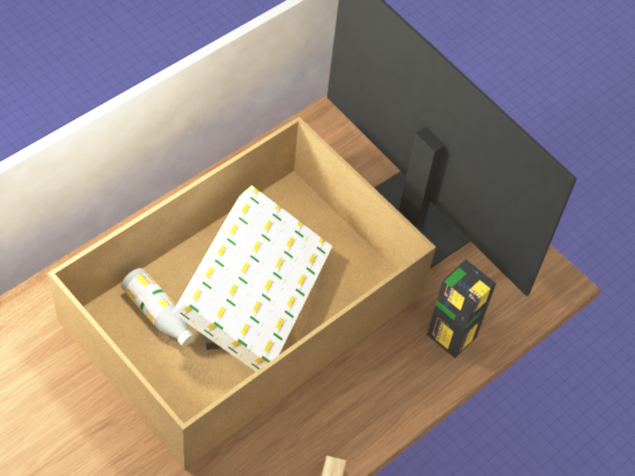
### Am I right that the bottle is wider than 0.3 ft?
No

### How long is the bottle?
0.6 ft or so.

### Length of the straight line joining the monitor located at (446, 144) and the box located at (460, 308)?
It's about 1.0 ft.

